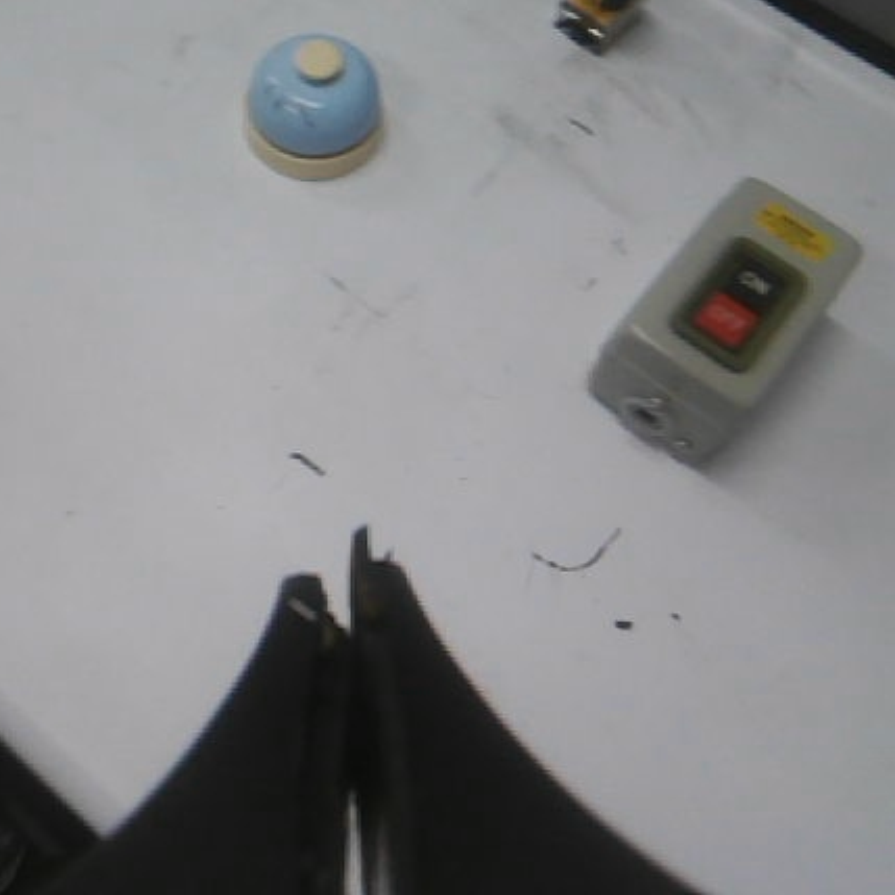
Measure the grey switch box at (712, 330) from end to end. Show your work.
Actual size ~ 10.8 cm
Endpoints: (636, 433), (805, 208)
Apparent size = sqrt((805 - 636)**2 + (433 - 208)**2) = 281 px
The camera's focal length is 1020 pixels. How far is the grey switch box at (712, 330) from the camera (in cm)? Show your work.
Depth = focal length * actual size / apparent size = 1020 * 10.8 / 281 = 39.2 cm
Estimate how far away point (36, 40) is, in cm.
47.6
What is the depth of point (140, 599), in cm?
36.2
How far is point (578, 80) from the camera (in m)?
0.490
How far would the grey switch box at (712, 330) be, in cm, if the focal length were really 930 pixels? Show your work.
Depth = focal length * actual size / apparent size = 930 * 10.8 / 281 = 35.7 cm
